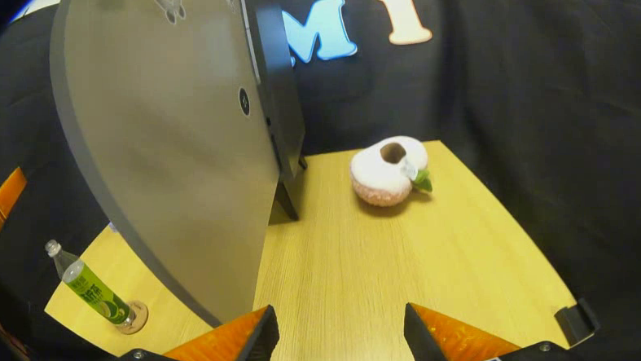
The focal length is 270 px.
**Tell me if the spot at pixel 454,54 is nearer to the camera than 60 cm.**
No

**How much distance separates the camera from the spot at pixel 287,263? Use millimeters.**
434 mm

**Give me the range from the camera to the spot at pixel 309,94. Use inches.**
33.0 in

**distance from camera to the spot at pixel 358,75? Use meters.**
0.807 m

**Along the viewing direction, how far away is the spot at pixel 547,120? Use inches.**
19.8 in

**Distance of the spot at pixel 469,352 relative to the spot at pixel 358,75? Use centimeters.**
88.2 cm

